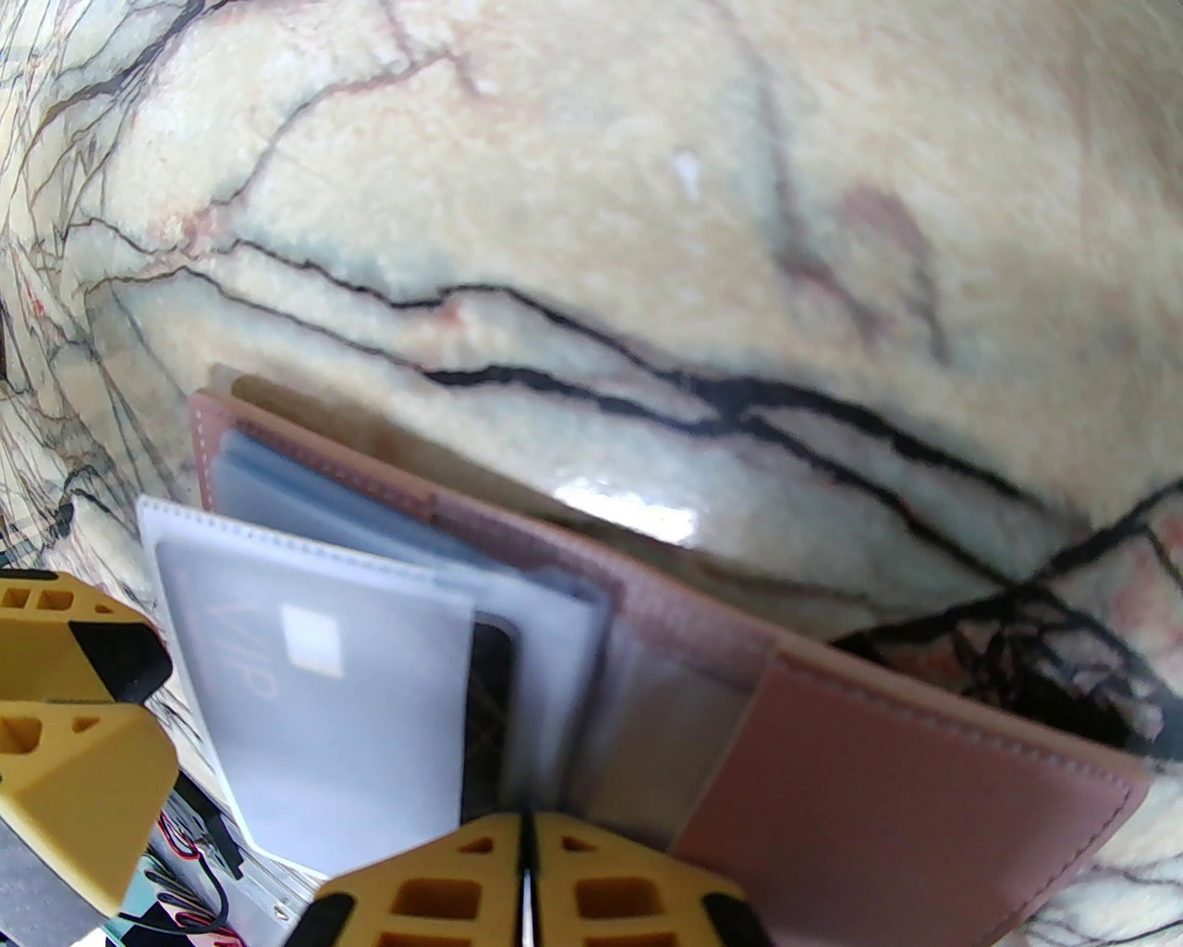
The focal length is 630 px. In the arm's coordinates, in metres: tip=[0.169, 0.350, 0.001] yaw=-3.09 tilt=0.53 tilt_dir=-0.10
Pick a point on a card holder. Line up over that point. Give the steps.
Card holder: pixel (923, 787)
Going straight down, the gripper lands at: (550, 785)
Error right in the picture ≈ 0.051 m
Error up in the picture ≈ 0.029 m
Picture right, in the arm's axes = (cos(yaw), sin(yaw)) = (cos(-3.09), sin(-3.09)) = (-0.999, -0.052)
Picture up, in the arm's axes = (-sin(yaw), cos(yaw)) = (0.052, -0.999)
Move = error right × picture right + error up × picture up = 0.051 × (-0.999, -0.052) + 0.029 × (0.052, -0.999) = (-0.049, -0.032) m
New position = tip + move = (0.169, 0.350) + (-0.049, -0.032) = (0.120, 0.318) m
Distance to move = √((-0.049)² + (-0.032)²) = 0.059 m
Lined up already (within 0.02 m)? 0.059 ≥ 0.02, so no
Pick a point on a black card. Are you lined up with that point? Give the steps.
Black card: pixel (491, 703)
Going straight down, the gripper lands at: (550, 785)
Error right in the picture ≈ -0.003 m
Error up in the picture ≈ 0.024 m
Picture right, in the arm's axes = (cos(yaw), sin(yaw)) = (cos(-3.09), sin(-3.09)) = (-0.999, -0.052)
Picture up, in the arm's axes = (-sin(yaw), cos(yaw)) = (0.052, -0.999)
Move = error right × picture right + error up × picture up = -0.003 × (-0.999, -0.052) + 0.024 × (0.052, -0.999) = (0.004, -0.024) m
New position = tip + move = (0.169, 0.350) + (0.004, -0.024) = (0.173, 0.326) m
Distance to move = √(0.004² + (-0.024)²) = 0.024 m
Lined up (within 0.02 m)? 0.024 ≥ 0.02, so no
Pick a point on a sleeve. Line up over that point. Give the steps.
Sleeve: pixel (544, 638)
Going straight down, the gripper lands at: (550, 785)
Error right in the picture ≈ 0.004 m
Error up in the picture ≈ 0.036 m
Picture right, in the arm's axes = (cos(yaw), sin(yaw)) = (cos(-3.09), sin(-3.09)) = (-0.999, -0.052)
Picture up, in the arm's axes = (-sin(yaw), cos(yaw)) = (0.052, -0.999)
Move = error right × picture right + error up × picture up = 0.004 × (-0.999, -0.052) + 0.036 × (0.052, -0.999) = (-0.002, -0.036) m
New position = tip + move = (0.169, 0.350) + (-0.002, -0.036) = (0.167, 0.314) m
Distance to move = √((-0.002)² + (-0.036)²) = 0.036 m
Lined up already (within 0.02 m)? 0.036 ≥ 0.02, so no
